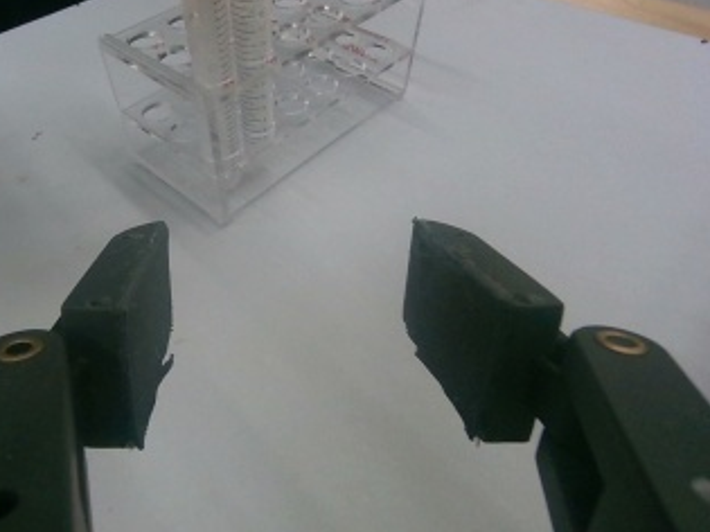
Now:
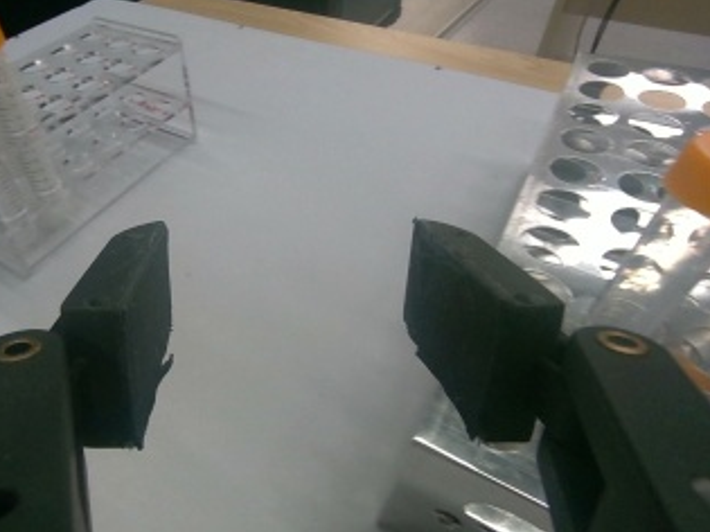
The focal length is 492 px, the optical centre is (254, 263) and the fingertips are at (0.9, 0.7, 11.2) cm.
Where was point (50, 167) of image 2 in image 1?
[270, 107]
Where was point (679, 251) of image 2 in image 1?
out of view
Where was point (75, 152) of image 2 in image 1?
[285, 92]
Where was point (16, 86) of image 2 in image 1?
[267, 6]
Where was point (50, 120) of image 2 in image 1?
[285, 52]
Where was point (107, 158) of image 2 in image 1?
[324, 105]
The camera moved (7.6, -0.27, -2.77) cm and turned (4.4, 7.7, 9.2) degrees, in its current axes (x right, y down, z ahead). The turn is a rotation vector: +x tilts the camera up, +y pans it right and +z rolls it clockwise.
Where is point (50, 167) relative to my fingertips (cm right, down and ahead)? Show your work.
Same point in image 1: (270, 107)
Lens distortion: small
Corrected for the turn = (270, 107) rotated by (-4.4, -7.7, -9.2) degrees = (182, 151)
Shift in x = 182 - 50 = 132 px
Pixels from centre = 182 - 254 = -72 px
Depth = (focal length * move right - pixels from centre * move ahead) / shift = (492 * 7.6 - (-72) * (-2.77)) / 132 = (3739.2 - 199.44) / 132 = 3539.76 / 132 = 26.8 cm
Right of the camera = (x - centre x) * depth / focal length = (50 - 254) * 26.8 / 492 = -11.1 cm
Down from the camera = (y - centre y) * depth / focal length = (167 - 263) * 26.8 / 492 = -5.2 cm
Offset = (right, down, depth) - fingertips = (-11.1, -5.2, 26.8) - (0.9, 0.7, 11.2) = (-12.0, -5.9, 15.6) cm
Is that point where the fingertips would close? no
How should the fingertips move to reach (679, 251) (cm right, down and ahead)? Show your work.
Same point in image 1: out of view, so can't triangulate
Estimated depth ≈ 11.4 cm
Right of the camera ≈ 10.0 cm
Down from the camera ≈ -0.3 cm
Offset = (right, down, depth) - fingertips = (10.0, -0.3, 11.4) - (0.9, 0.7, 11.2) = (9.1, -1.0, 0.2) cm
Is that point where the fingertips would close? no
